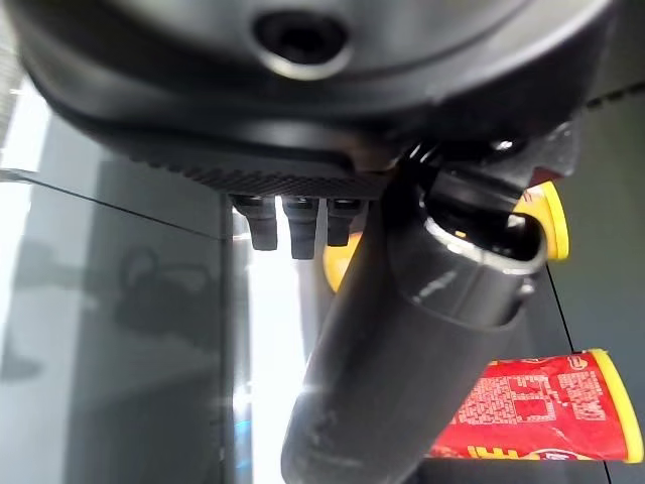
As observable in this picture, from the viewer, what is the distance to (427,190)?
67 mm

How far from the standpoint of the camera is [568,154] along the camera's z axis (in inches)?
2.77

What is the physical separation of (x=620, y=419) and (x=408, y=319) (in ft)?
0.691

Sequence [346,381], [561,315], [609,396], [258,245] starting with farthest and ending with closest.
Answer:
[561,315], [609,396], [258,245], [346,381]

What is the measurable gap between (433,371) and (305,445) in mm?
56

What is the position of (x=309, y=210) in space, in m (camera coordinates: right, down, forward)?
(-0.011, -0.018, 0.128)

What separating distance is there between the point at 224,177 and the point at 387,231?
0.042 meters

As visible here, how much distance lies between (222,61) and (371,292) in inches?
2.07

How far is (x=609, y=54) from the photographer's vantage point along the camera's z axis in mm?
375

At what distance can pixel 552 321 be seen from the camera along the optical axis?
14.31 inches

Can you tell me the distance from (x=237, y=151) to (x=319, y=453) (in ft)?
0.300

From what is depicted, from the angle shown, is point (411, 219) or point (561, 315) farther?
point (561, 315)

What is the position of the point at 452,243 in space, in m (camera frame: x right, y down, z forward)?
(0.022, -0.002, 0.059)

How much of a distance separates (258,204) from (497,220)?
0.082 m

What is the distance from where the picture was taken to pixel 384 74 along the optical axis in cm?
4.5

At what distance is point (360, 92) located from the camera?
0.047 meters

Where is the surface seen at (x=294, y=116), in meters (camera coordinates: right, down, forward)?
(-0.007, -0.022, 0.051)

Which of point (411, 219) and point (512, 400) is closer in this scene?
point (411, 219)

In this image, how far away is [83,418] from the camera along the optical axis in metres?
0.406

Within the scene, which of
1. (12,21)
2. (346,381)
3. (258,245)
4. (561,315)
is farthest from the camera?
(561,315)

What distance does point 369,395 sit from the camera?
0.261ft

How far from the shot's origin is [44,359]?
390mm

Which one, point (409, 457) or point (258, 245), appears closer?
point (409, 457)
